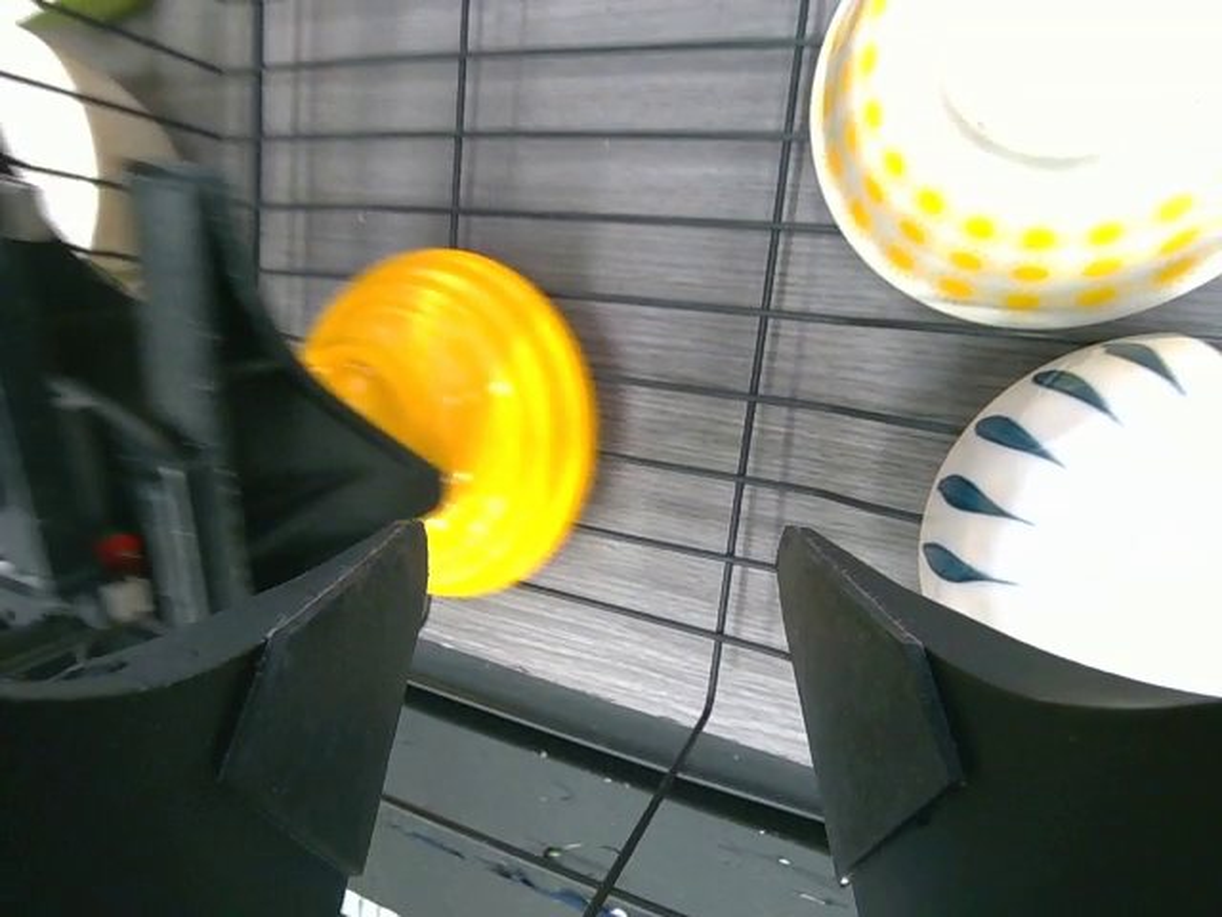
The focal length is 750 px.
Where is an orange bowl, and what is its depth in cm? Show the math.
Pixel: (468, 409)
Edges: (389, 259), (552, 555)
Size in pixels = sqrt((552 - 389)^2 + (555 - 259)^2) = 338 px
Real size: about 11.2 cm
Depth = focal length * real size / size in pixels = 750 * 11.2 / 338 = 24.9 cm
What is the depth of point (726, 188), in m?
0.250
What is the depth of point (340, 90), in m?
0.307
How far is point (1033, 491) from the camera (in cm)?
15.6
